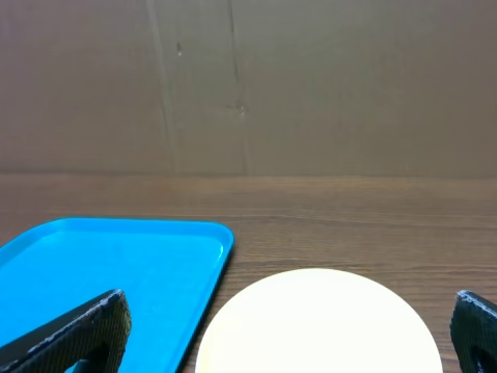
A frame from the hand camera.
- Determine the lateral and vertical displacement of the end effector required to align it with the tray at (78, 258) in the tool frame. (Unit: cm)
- Left 27.3 centimeters / down 19.3 centimeters.
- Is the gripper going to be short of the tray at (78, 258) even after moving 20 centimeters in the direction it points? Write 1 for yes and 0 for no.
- 1
